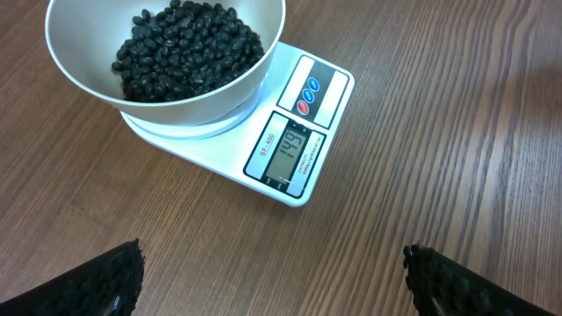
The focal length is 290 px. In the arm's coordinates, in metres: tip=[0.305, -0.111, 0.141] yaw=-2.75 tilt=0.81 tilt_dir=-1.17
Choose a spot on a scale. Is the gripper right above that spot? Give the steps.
Scale: at (264, 146)
Spot straight below the gripper: (280, 261)
Error right in the picture ≈ -0.016 m
Error up in the picture ≈ 0.097 m
Picture right, in the arm's axes = (cos(yaw), sin(yaw)) = (cos(-2.75), sin(-2.75)) = (-0.924, -0.382)
Picture up, in the arm's axes = (-sin(yaw), cos(yaw)) = (0.382, -0.924)
Move = error right · picture right + error up · picture up = -0.016 · (-0.924, -0.382) + 0.097 · (0.382, -0.924) = (0.052, -0.084) m
Goal = tip + move = (0.305, -0.111) + (0.052, -0.084) = (0.357, -0.195) m
Length of the move = √(0.052² + (-0.084)²) = 0.099 m
Lined up (within 0.02 m)? 0.099 ≥ 0.02, so no
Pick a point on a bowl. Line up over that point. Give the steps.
Bowl: at (89, 25)
Spot straight below the gripper: (280, 261)
Error right in the picture ≈ -0.158 m
Error up in the picture ≈ 0.178 m
Picture right, in the arm's axes = (cos(yaw), sin(yaw)) = (cos(-2.75), sin(-2.75)) = (-0.924, -0.382)
Picture up, in the arm's axes = (-sin(yaw), cos(yaw)) = (0.382, -0.924)
Move = error right · picture right + error up · picture up = -0.158 · (-0.924, -0.382) + 0.178 · (0.382, -0.924) = (0.214, -0.104) m
Goal = tip + move = (0.305, -0.111) + (0.214, -0.104) = (0.519, -0.215) m
Length of the move = √(0.214² + (-0.104)²) = 0.238 m
Lined up already (within 0.02 m)? 0.238 ≥ 0.02, so no
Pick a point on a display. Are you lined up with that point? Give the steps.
Display: at (293, 140)
Spot straight below the gripper: (280, 261)
Error right in the picture ≈ 0.011 m
Error up in the picture ≈ 0.105 m
Picture right, in the arm's axes = (cos(yaw), sin(yaw)) = (cos(-2.75), sin(-2.75)) = (-0.924, -0.382)
Picture up, in the arm's axes = (-sin(yaw), cos(yaw)) = (0.382, -0.924)
Move = error right · picture right + error up · picture up = 0.011 · (-0.924, -0.382) + 0.105 · (0.382, -0.924) = (0.030, -0.101) m
Goal = tip + move = (0.305, -0.111) + (0.030, -0.101) = (0.335, -0.212) m
Length of the move = √(0.030² + (-0.101)²) = 0.105 m
Lined up (within 0.02 m)? 0.105 ≥ 0.02, so no
